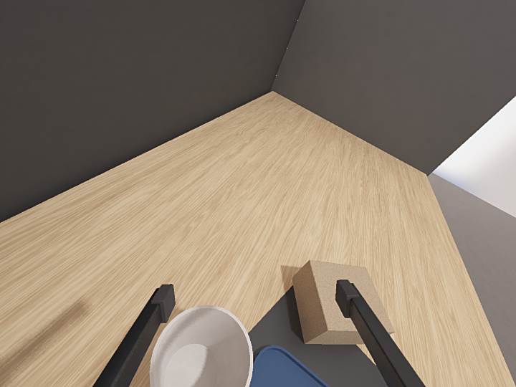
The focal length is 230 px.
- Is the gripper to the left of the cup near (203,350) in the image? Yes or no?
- no
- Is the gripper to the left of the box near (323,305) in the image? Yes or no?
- yes
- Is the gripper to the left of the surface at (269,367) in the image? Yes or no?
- yes
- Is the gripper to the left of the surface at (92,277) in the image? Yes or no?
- no
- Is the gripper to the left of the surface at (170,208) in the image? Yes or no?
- no
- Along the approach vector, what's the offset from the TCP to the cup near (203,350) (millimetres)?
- about 97 millimetres
